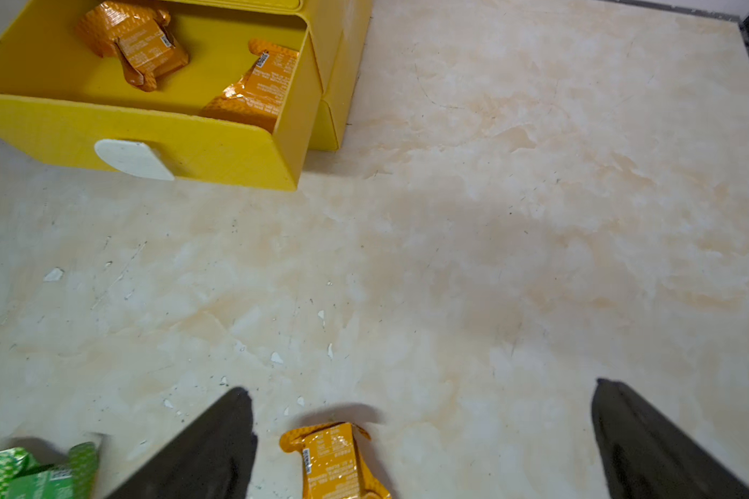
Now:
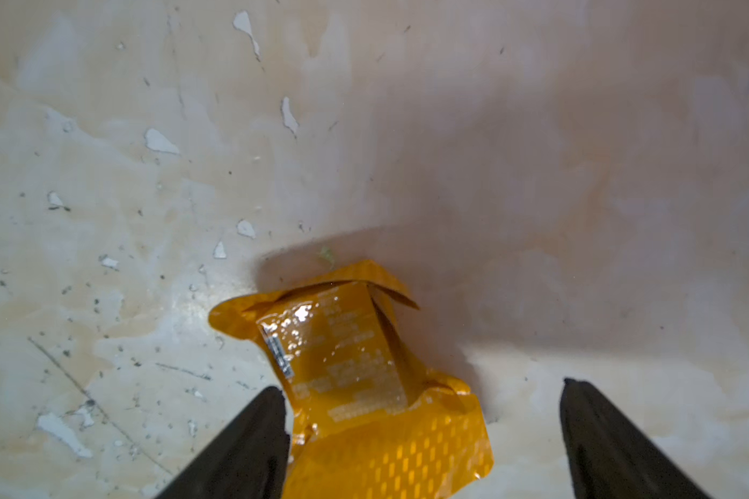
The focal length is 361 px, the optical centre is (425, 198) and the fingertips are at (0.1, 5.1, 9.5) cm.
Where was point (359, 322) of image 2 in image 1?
[344, 444]
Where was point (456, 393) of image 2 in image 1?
out of view
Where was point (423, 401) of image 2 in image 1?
out of view
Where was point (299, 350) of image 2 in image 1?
[316, 458]
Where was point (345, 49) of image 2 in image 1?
[357, 326]
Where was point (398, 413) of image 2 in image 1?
out of view
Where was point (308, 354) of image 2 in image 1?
[319, 460]
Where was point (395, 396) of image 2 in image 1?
[354, 489]
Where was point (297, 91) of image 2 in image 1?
[335, 341]
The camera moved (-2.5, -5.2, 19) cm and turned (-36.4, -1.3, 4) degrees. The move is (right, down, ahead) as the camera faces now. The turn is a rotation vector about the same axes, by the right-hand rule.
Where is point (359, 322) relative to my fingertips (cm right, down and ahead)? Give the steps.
Same point in image 1: (344, 444)
Lens distortion: small, but non-square pixels can throw off triangulation
Depth by eye ≈ 10.7 cm
Right of the camera ≈ -2.0 cm
Down from the camera ≈ 3.4 cm
Offset = (right, down, depth) - fingertips = (-2.0, 3.4, 10.7) - (0.1, 5.1, 9.5) = (-2.1, -1.7, 1.2) cm
If I closed now, would that point be between the fingertips? no
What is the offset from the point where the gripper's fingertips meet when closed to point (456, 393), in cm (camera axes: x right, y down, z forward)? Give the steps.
Same point in image 1: out of view, so can't triangulate
Depth by eye ≈ 11.9 cm
Right of the camera ≈ 1.0 cm
Down from the camera ≈ 6.0 cm
Offset = (right, down, depth) - fingertips = (1.0, 6.0, 11.9) - (0.1, 5.1, 9.5) = (0.9, 0.9, 2.4) cm
If I closed now, would that point be between the fingertips? no
